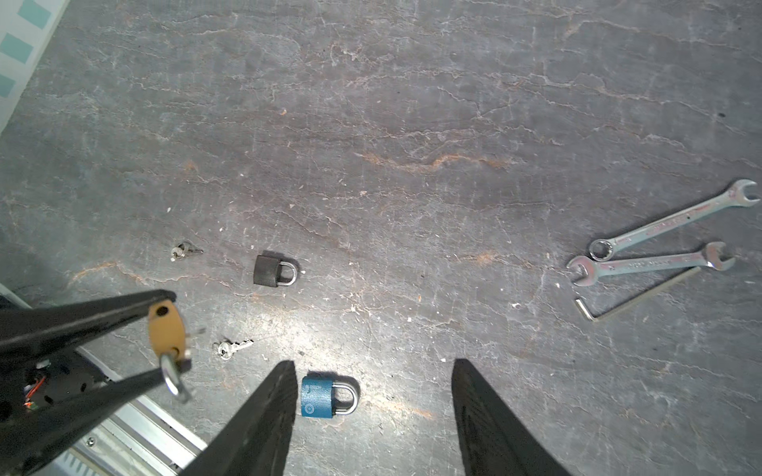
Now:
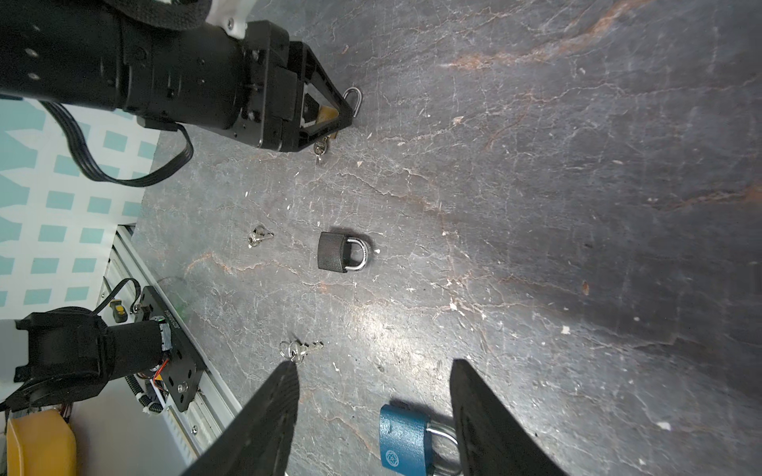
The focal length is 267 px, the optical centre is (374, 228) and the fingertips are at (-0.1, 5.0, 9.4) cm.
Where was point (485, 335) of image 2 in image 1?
[370, 325]
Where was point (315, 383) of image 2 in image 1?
[244, 372]
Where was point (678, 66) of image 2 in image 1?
[462, 195]
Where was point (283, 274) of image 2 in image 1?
[213, 287]
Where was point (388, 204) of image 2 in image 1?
[313, 239]
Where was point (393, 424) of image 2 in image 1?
[311, 387]
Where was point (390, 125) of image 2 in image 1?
[317, 183]
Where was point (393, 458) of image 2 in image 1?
[310, 408]
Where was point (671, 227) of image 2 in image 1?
[453, 270]
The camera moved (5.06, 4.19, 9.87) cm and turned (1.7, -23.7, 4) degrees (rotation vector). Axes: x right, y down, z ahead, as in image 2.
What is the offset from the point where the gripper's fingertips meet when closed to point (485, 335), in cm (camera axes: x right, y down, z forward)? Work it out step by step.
In image 1: (370, 325)
Lens distortion: small, but non-square pixels can throw off triangulation
Depth by eye: about 17.5 cm
Right of the camera: about 7.3 cm
Down from the camera: about 6.6 cm
Offset = (right, down, depth) - fingertips = (7.3, 6.6, 17.5) - (-0.1, 5.0, 9.4) = (7.4, 1.6, 8.1) cm
Between the fingers? no
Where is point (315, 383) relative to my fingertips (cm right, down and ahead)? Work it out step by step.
In image 1: (244, 372)
Lens distortion: small
Without the rotation = (244, 372) rotated by (-1.7, 23.7, -4) degrees = (372, 372)
Parallax in x = 372 - 315 = 57 px
Pixels from centre = 372 - 374 = -2 px
Depth = (focal length * move right - pixels from centre * move ahead) / parallax = (267 * 5.06 - (-2) * 9.87) / 57 = (1351.02 - (-19.74)) / 57 = 1370.76 / 57 = 24.0 cm
Right of the camera: about -5.4 cm
Down from the camera: about 13.1 cm
Offset = (right, down, depth) - fingertips = (-5.4, 13.1, 24.0) - (-0.1, 5.0, 9.4) = (-5.3, 8.1, 14.6) cm
Between the fingers? no
